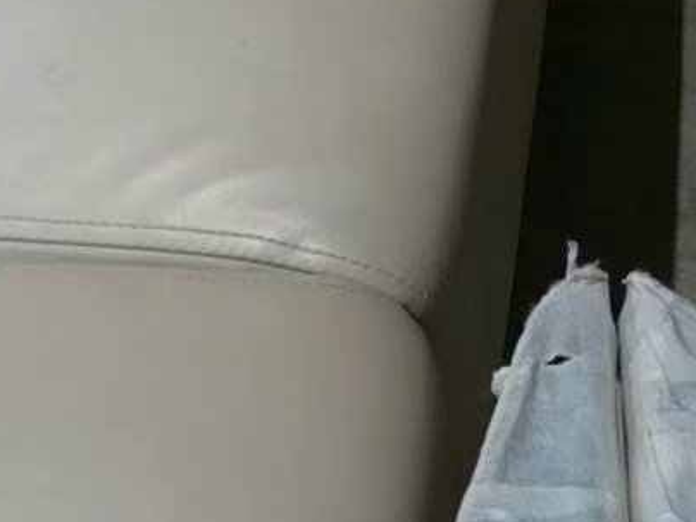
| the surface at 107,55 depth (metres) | 0.447 |
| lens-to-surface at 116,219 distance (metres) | 0.400 |
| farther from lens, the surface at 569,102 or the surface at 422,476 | surface at 569,102 |
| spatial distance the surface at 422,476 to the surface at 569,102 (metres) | 0.711 |
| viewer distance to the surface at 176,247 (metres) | 0.389 |
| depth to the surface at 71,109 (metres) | 0.434 |
